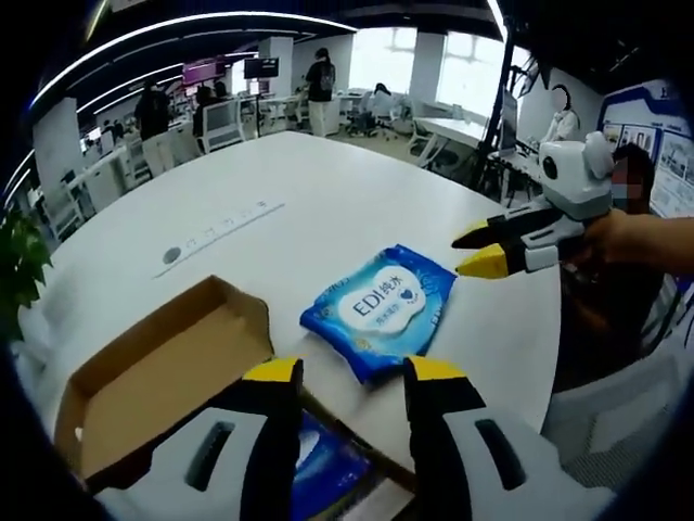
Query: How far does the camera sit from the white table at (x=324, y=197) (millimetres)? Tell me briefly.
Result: The estimated depth of the white table at (x=324, y=197) from the camera is 475 millimetres.
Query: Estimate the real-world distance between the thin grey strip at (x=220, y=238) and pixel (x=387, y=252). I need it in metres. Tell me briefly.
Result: Straight-line distance, the thin grey strip at (x=220, y=238) to pixel (x=387, y=252): 0.288 metres.
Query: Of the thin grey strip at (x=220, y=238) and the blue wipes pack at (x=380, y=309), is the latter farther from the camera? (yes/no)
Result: no
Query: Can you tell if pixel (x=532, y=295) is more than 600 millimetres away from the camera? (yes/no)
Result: no
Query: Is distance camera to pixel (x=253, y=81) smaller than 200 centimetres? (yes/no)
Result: no
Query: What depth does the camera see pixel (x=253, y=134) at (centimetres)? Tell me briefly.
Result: Pixel (x=253, y=134) sits 339.5 centimetres from the camera.
